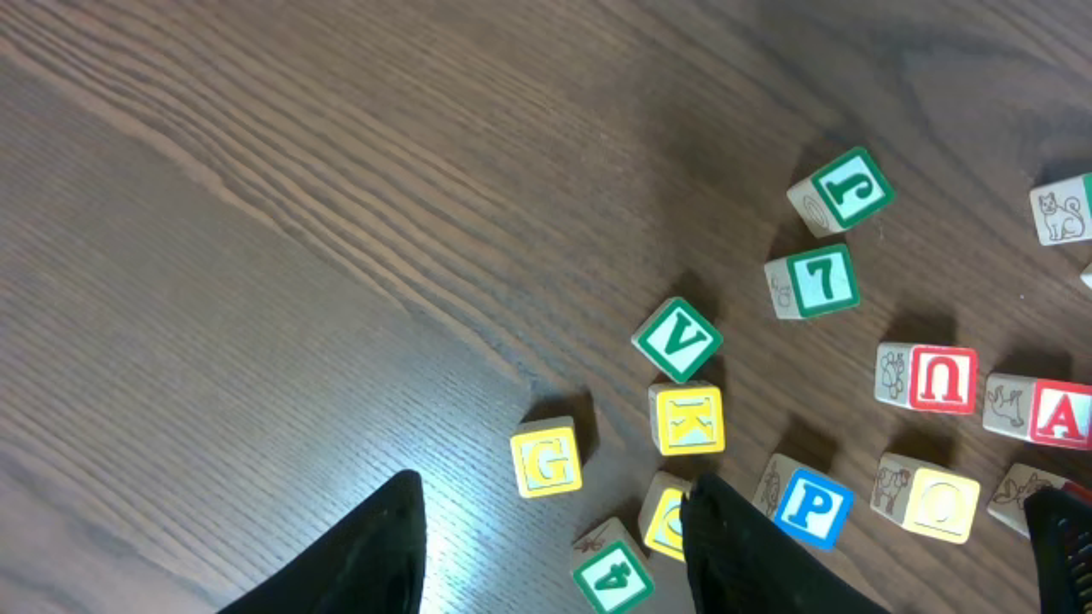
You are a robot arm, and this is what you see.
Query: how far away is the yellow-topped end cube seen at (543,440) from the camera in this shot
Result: About 0.261m
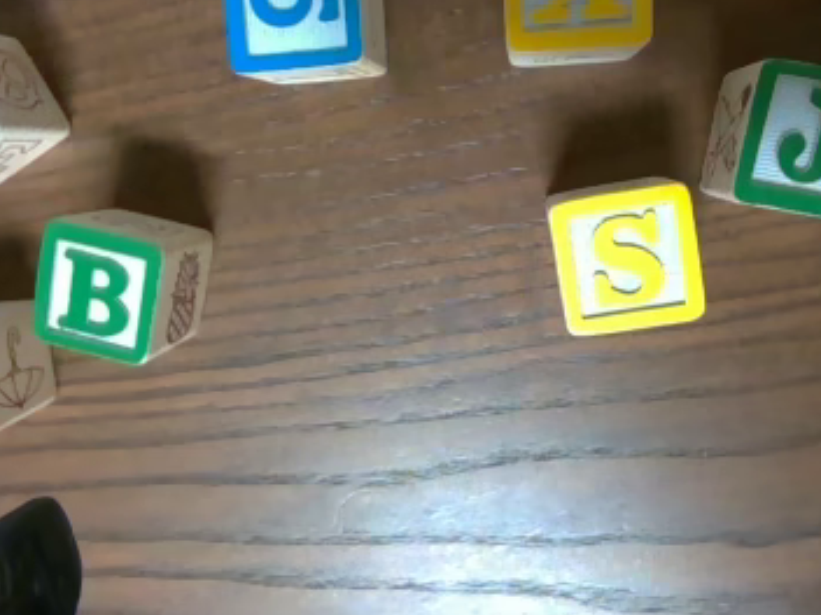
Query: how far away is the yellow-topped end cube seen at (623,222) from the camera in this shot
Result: About 0.161m
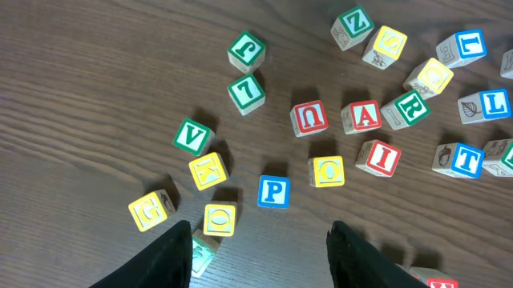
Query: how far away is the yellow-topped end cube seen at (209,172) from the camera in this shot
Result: About 0.258m
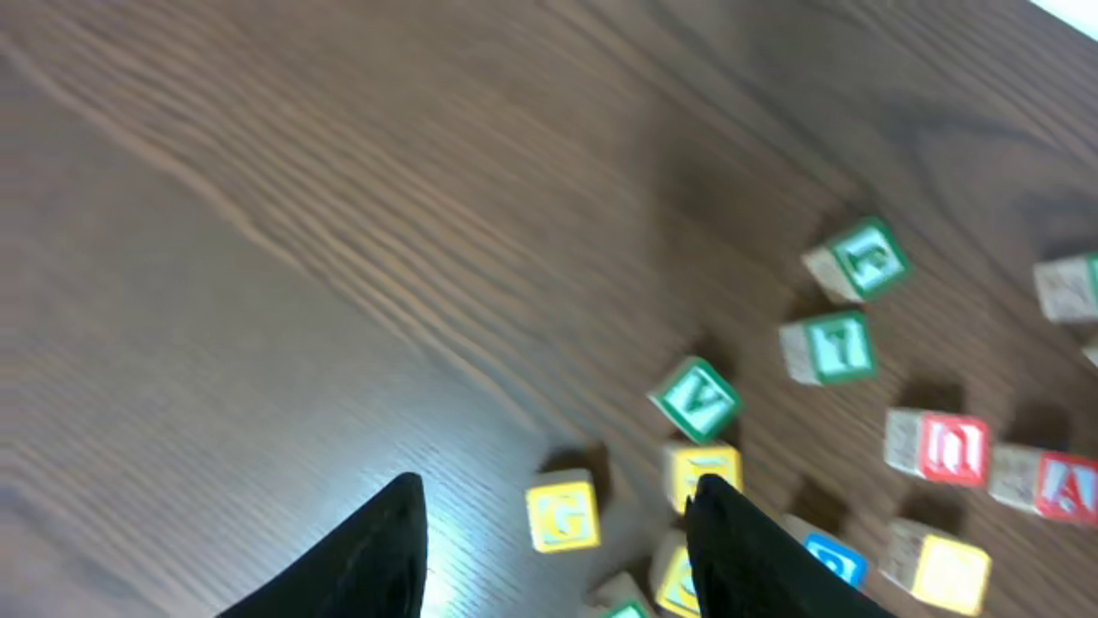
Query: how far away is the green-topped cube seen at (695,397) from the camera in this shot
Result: About 0.265m
